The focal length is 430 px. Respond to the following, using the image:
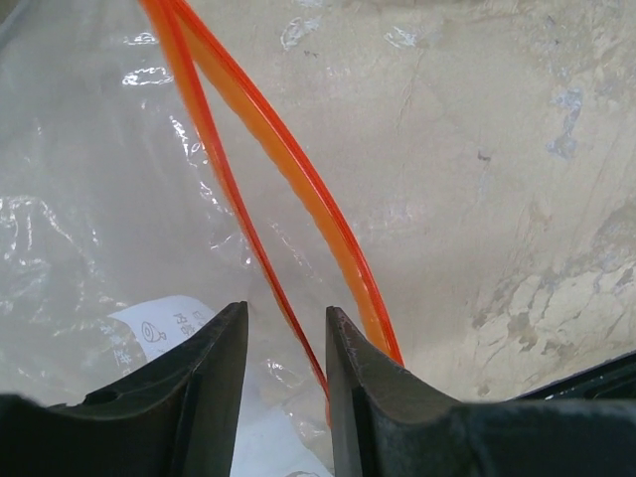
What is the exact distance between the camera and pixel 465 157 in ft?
1.136

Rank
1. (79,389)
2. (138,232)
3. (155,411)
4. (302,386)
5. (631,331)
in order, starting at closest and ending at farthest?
(155,411) → (138,232) → (79,389) → (302,386) → (631,331)

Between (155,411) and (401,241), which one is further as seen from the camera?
(401,241)

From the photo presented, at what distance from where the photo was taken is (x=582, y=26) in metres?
0.342

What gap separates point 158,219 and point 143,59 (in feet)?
0.338

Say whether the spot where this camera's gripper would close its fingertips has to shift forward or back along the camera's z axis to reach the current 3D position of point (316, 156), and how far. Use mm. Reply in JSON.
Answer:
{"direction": "forward", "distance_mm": 164}

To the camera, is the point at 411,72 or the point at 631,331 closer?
the point at 411,72

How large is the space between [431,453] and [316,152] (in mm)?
280

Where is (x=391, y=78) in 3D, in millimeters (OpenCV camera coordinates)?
(53, -116, 311)

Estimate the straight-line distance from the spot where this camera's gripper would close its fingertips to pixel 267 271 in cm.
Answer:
18.2

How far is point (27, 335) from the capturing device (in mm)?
291

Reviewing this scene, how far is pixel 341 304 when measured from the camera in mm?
352

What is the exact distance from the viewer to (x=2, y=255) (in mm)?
273

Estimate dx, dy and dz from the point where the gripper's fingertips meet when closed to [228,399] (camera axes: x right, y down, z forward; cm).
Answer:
(-1.4, 2.0, -3.0)

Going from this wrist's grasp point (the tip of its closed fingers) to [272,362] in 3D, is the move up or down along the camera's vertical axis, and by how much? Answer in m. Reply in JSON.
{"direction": "down", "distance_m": 0.077}

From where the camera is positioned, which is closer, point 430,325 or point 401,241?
point 401,241

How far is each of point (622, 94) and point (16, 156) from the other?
0.468m

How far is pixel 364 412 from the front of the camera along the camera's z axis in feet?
0.233

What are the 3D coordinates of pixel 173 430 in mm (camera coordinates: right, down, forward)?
(-24, 32, 70)

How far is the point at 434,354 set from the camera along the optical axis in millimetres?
396

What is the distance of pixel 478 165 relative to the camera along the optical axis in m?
0.352

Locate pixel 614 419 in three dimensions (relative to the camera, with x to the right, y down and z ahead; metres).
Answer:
(0.022, 0.014, 0.033)

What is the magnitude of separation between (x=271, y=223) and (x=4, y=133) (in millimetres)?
177

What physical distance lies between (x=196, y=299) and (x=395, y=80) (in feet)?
0.713

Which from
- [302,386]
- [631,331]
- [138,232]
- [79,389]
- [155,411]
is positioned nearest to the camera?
[155,411]

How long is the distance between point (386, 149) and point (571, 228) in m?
0.204

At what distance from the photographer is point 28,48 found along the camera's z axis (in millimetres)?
246
